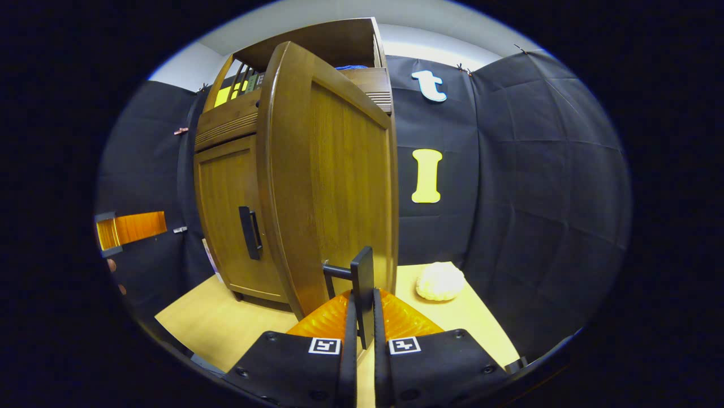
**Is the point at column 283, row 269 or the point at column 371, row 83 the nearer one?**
the point at column 283, row 269

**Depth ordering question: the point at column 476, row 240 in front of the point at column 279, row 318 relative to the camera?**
no

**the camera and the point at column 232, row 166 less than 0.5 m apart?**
yes

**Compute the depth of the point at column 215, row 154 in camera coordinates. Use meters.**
0.332 m

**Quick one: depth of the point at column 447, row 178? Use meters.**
0.893 m

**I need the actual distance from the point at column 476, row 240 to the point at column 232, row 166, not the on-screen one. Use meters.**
1.200 m

